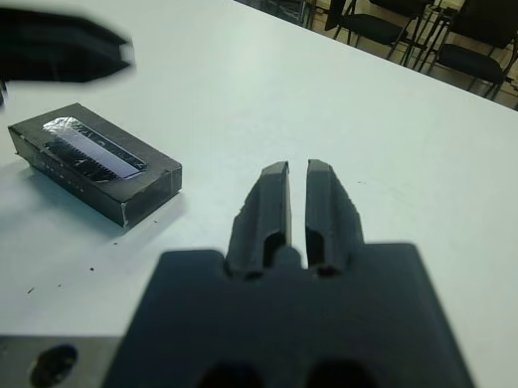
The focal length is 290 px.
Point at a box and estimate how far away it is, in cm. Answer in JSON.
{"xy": [101, 163], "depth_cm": 20.7}
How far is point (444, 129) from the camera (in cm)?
42.6
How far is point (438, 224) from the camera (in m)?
0.273
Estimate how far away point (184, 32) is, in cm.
48.8
